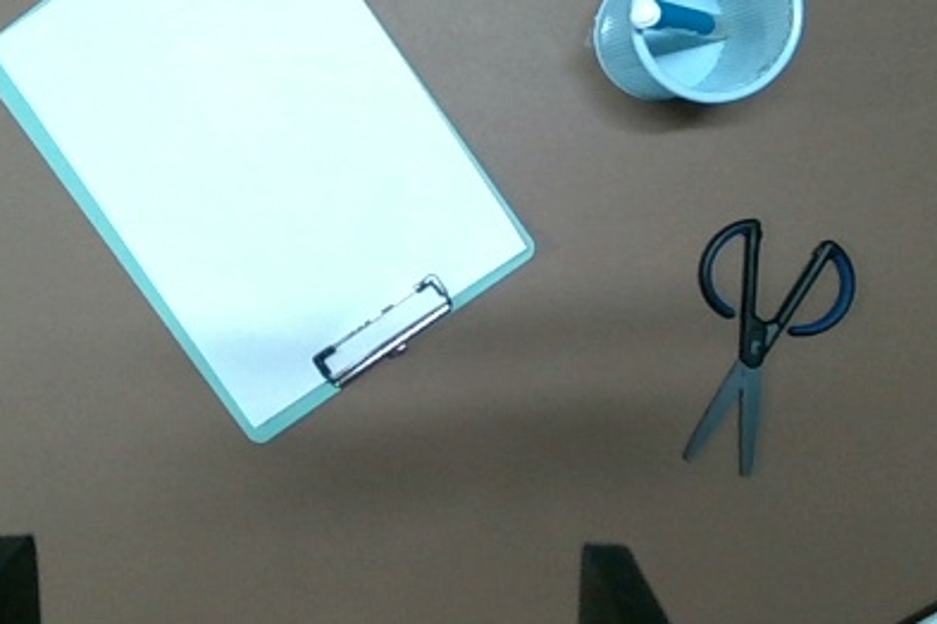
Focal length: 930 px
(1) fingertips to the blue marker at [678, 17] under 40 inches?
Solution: yes
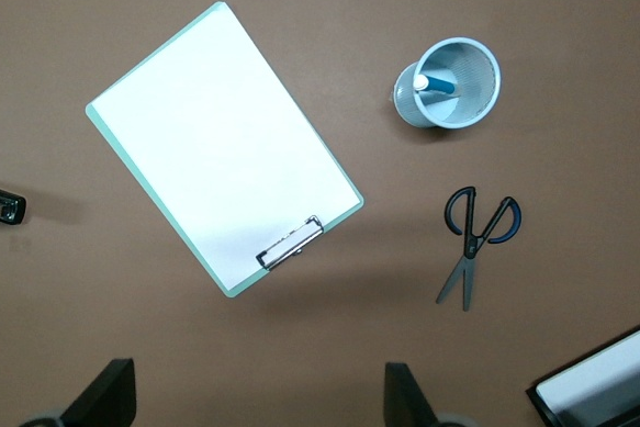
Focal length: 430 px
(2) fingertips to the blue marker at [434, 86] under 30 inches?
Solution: yes
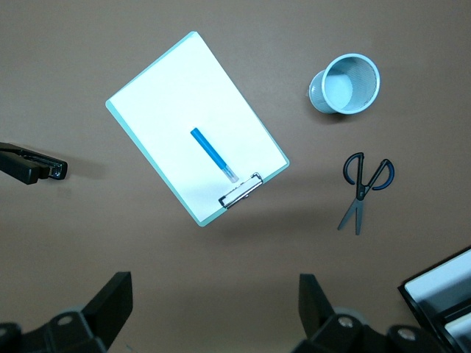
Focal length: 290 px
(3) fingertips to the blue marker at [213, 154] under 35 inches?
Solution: yes
